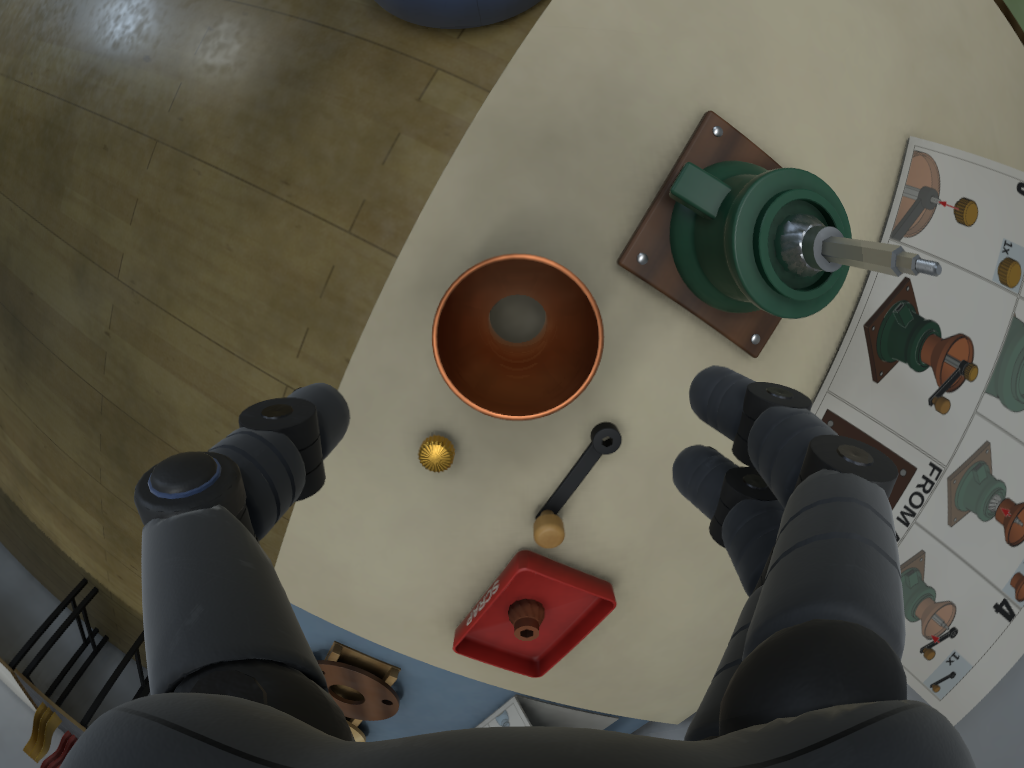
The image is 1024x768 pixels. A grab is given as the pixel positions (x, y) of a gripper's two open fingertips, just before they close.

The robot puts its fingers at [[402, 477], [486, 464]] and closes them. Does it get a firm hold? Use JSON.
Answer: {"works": false, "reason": "slips"}

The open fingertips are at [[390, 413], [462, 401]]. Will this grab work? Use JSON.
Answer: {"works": false, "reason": "misses"}

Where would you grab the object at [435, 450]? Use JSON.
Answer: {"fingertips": [[409, 438], [467, 458]]}

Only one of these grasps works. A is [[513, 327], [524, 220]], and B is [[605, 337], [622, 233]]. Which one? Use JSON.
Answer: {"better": "A", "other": "finger_hits_object"}

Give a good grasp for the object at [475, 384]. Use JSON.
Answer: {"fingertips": [[530, 328], [610, 328]]}

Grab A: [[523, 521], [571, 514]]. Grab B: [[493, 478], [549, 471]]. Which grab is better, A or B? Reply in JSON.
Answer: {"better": "A", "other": "misses"}

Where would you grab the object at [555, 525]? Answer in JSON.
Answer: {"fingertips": [[520, 518], [574, 513]]}

